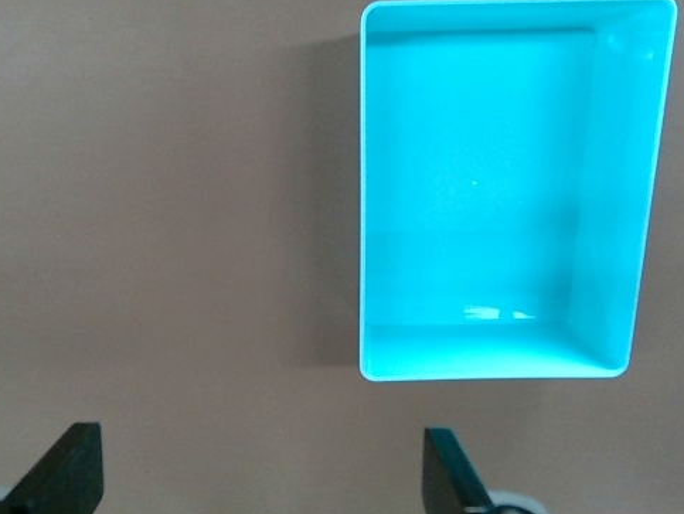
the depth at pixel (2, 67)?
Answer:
50.5 cm
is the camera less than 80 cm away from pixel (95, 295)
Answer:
Yes
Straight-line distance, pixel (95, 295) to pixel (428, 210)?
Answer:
36.5 cm
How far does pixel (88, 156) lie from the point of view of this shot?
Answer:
53.4 cm
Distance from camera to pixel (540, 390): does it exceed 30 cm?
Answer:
Yes
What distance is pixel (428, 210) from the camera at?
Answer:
56.6 cm
